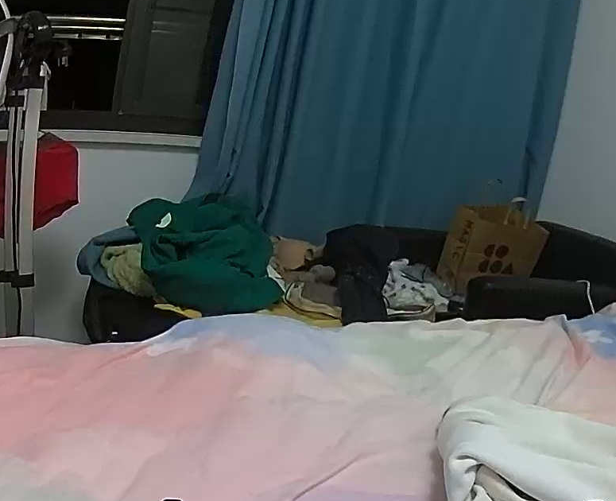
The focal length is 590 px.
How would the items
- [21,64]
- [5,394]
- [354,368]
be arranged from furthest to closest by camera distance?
[21,64]
[354,368]
[5,394]

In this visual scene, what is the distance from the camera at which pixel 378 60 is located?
1953 millimetres

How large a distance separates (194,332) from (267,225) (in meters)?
1.209

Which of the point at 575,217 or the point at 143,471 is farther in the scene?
the point at 575,217

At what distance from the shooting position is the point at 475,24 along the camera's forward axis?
200.8 cm

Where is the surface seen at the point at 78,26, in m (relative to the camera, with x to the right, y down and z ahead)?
(-0.855, -0.852, 1.975)

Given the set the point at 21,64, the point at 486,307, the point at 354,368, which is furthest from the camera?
the point at 486,307

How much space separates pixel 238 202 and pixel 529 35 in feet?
4.173

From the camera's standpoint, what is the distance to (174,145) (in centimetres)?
187.0

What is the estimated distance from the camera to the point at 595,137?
1.973 metres

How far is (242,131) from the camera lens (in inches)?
72.37

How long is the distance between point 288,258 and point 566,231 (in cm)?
95.4

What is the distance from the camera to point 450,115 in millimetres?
2061

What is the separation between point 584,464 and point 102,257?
4.784 feet

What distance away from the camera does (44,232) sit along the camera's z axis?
5.679ft

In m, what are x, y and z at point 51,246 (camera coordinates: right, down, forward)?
(-0.805, -0.041, 1.747)

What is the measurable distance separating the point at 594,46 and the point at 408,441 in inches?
77.64

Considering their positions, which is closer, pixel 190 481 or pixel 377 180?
pixel 190 481

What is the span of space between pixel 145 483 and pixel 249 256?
115.9 cm

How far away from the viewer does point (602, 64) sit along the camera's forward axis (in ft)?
6.427

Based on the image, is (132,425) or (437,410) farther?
(437,410)

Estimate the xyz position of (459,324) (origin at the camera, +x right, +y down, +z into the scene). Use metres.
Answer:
(0.256, 0.122, 0.975)

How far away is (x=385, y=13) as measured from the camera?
191.9 cm
